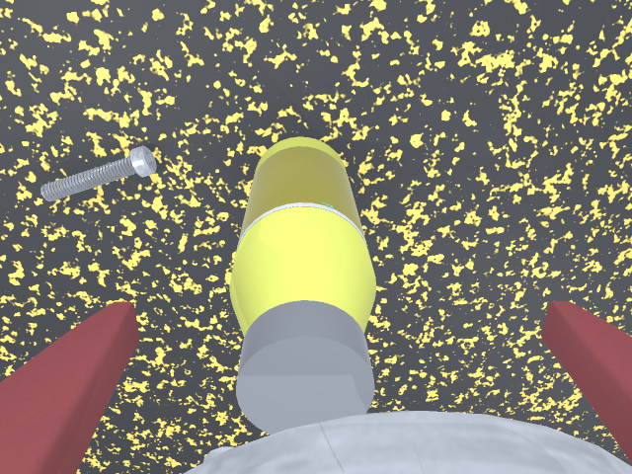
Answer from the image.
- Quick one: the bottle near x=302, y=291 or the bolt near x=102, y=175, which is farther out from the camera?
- The bolt
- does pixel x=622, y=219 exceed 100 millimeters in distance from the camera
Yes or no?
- Yes
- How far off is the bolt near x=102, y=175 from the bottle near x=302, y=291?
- ~133 millimeters
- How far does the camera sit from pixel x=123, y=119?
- ~207 millimeters
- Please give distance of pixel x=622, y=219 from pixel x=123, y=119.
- ~235 millimeters
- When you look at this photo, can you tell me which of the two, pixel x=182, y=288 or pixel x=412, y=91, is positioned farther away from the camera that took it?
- Pixel x=182, y=288
